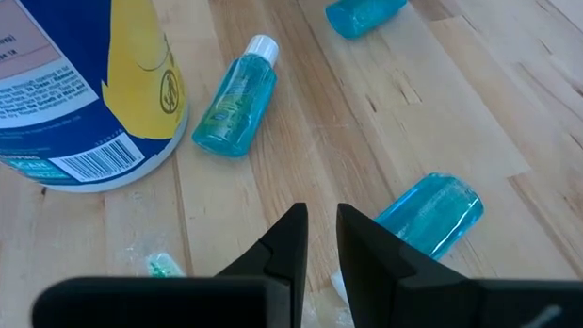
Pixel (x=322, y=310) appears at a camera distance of 154 mm.
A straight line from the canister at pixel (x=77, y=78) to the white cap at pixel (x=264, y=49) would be 124 mm long.
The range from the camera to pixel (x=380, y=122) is 210 mm.
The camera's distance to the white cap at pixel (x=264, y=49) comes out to 211 mm.
